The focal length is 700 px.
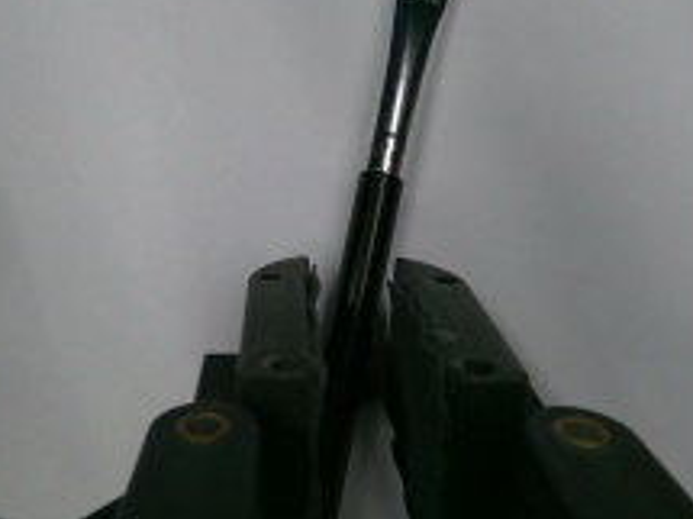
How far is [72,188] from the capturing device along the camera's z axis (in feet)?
0.39

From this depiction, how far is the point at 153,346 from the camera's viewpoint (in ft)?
0.37

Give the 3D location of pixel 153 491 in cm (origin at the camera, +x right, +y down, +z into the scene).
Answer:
(-1.6, 1.9, 5.6)

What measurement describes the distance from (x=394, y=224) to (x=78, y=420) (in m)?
0.06

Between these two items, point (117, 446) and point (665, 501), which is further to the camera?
point (117, 446)

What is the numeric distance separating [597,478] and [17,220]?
10.0cm

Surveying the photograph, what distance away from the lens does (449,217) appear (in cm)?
12.3

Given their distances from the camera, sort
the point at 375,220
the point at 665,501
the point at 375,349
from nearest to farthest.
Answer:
the point at 665,501
the point at 375,349
the point at 375,220

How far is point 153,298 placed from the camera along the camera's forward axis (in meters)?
0.12

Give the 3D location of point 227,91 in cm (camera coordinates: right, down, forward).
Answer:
(-2.2, -3.0, 12.6)

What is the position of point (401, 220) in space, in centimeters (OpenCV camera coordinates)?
(0.9, -0.7, 12.2)

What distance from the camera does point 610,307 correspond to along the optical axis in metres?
0.12

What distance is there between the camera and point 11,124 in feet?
0.40

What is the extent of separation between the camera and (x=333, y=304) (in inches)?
3.94

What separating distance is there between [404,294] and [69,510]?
0.211 ft

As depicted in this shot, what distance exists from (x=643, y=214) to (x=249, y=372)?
3.31 inches

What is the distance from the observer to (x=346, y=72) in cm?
12.8

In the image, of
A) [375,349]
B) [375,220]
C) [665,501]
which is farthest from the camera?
[375,220]

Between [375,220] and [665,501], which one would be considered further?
[375,220]

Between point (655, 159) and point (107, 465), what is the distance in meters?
0.11

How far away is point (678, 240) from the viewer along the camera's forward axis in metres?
0.12
